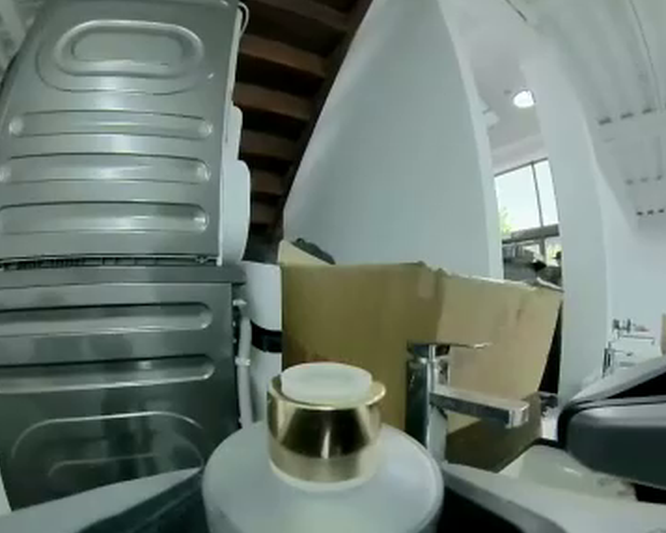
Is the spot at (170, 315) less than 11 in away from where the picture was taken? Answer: no
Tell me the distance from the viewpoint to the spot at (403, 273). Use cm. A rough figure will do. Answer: ~42 cm
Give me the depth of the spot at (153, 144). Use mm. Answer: ~466 mm
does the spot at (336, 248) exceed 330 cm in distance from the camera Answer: no
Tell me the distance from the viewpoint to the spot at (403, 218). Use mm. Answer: ~1229 mm
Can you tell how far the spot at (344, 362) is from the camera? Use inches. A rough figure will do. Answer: ~20 in
